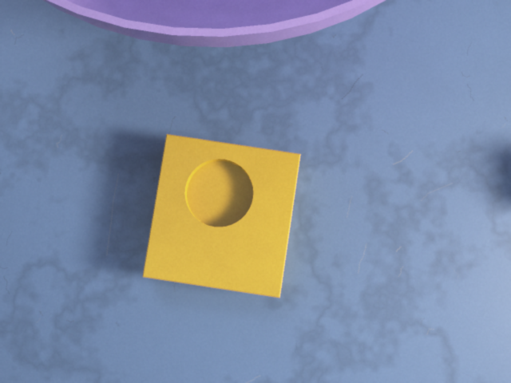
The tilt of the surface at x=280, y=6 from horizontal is 53°.
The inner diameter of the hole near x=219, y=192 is 3.2 cm.
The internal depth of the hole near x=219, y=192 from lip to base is 0.7 cm.
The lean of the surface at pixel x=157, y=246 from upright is 90°.
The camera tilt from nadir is 5°.
